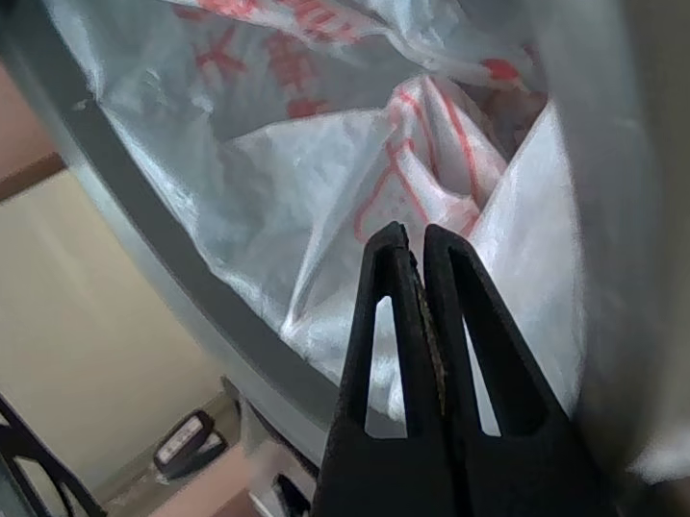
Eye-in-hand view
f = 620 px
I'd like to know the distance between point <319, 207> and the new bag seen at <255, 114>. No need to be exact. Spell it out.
five centimetres

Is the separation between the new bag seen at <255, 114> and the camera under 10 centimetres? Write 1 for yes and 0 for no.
0

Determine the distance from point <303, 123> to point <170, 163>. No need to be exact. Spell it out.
five centimetres

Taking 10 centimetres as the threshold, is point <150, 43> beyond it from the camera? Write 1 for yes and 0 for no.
1

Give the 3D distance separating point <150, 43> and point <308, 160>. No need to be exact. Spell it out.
seven centimetres

